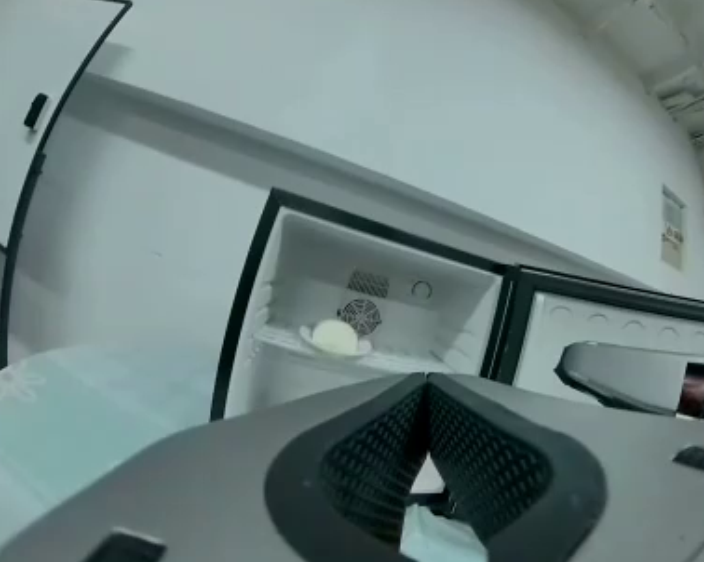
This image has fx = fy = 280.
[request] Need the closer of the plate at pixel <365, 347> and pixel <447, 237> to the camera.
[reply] the plate at pixel <365, 347>
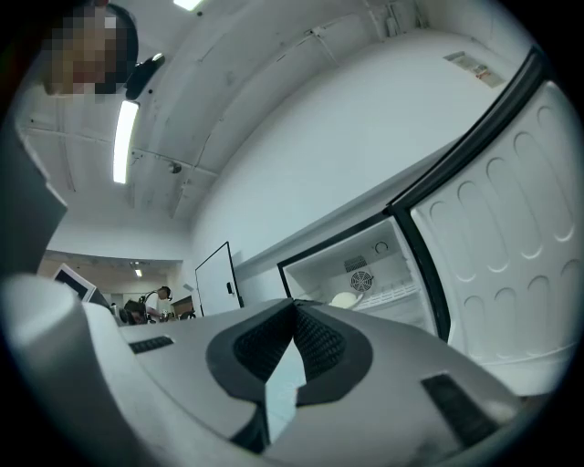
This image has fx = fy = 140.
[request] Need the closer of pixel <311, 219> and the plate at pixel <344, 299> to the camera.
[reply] the plate at pixel <344, 299>
